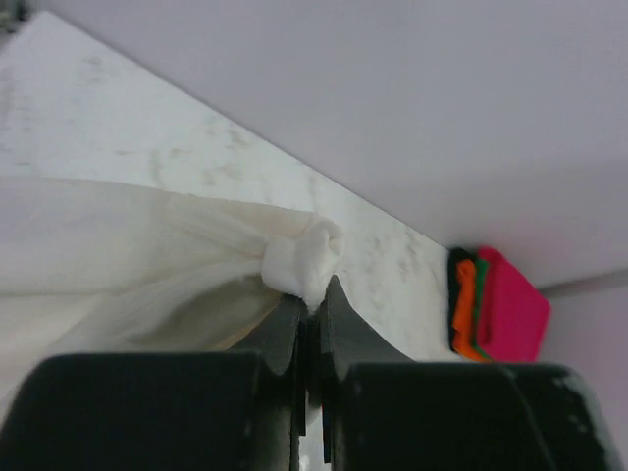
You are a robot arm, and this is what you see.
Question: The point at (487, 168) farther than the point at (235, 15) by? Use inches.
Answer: 5.9

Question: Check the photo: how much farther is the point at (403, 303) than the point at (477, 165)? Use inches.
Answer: 4.4

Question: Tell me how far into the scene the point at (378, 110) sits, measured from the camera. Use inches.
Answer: 23.6

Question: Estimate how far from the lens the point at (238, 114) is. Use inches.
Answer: 26.3

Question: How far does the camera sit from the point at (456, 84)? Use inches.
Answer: 21.0

